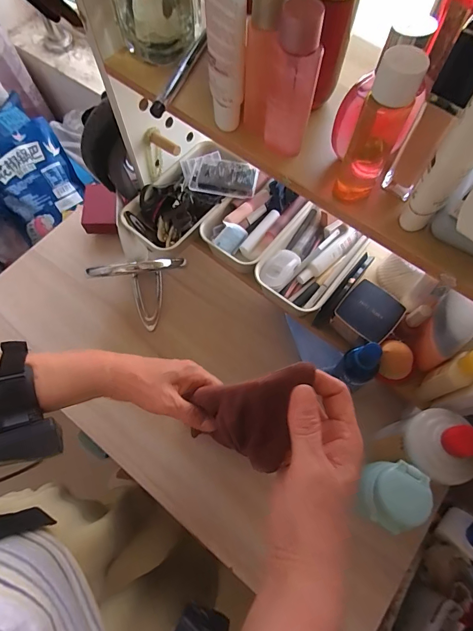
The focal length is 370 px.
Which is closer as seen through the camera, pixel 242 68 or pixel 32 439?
pixel 242 68

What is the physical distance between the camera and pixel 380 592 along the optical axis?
0.46 metres

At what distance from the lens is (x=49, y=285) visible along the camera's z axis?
0.63 metres

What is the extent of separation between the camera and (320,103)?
338mm

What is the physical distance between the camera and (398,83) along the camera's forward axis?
21.1 cm

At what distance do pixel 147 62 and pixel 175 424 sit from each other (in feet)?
1.45

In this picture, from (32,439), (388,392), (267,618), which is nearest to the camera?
(267,618)

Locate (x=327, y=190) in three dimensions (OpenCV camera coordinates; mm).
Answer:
(77, -105, 309)

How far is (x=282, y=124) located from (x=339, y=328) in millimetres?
268

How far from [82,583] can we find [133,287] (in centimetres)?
41.2

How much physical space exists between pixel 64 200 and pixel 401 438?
71.8cm

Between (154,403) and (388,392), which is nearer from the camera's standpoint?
(154,403)

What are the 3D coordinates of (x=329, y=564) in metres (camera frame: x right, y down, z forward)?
(0.056, 0.149, 0.219)

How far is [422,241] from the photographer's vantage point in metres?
0.29

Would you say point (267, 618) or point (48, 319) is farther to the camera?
point (48, 319)

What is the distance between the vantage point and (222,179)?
52.4 centimetres

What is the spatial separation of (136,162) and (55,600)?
48.3cm

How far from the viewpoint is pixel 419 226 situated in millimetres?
288

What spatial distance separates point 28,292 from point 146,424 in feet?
1.04

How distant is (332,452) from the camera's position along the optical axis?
250 mm

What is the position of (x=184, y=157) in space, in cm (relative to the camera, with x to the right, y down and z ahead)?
(-7.9, -24.2, 56.1)

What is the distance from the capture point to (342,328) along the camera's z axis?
0.48 metres

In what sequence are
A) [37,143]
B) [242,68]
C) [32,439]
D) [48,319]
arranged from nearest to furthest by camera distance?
[242,68] < [32,439] < [48,319] < [37,143]
